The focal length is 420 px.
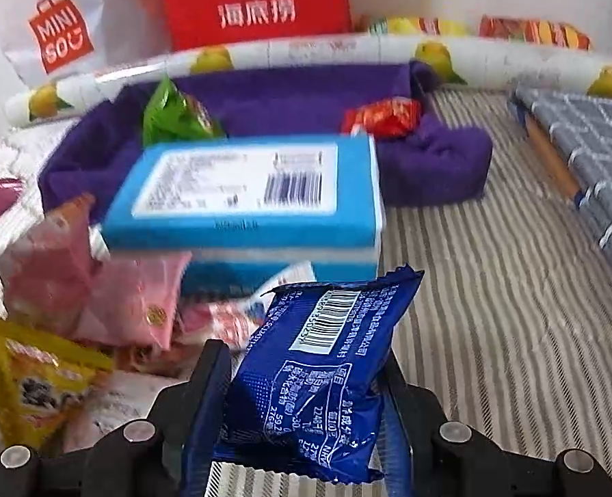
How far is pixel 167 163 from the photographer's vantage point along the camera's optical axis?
0.833ft

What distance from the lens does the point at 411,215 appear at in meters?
0.291

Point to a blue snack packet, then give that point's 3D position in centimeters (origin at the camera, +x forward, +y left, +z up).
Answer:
(324, 366), at (10.0, -0.5, -2.9)

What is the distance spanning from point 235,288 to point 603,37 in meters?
0.692

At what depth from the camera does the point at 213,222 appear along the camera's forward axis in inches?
8.37

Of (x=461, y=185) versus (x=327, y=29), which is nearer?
(x=461, y=185)

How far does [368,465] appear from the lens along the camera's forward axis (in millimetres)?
88

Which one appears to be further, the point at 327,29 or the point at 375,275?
the point at 327,29

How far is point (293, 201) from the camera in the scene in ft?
0.711

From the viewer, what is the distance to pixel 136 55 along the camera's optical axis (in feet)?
1.570

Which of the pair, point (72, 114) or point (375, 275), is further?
point (72, 114)

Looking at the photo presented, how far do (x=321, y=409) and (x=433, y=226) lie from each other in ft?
0.697

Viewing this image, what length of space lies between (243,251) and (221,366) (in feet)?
0.396

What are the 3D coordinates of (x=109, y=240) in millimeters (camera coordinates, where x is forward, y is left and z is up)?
(222, 112, 4)

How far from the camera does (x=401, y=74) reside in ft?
1.302

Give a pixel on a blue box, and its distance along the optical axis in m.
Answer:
(248, 196), 0.221 m

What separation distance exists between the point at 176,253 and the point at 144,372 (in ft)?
0.209

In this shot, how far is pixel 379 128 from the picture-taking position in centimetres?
35.0

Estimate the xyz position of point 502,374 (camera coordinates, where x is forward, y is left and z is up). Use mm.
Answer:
(194, -101, -65)
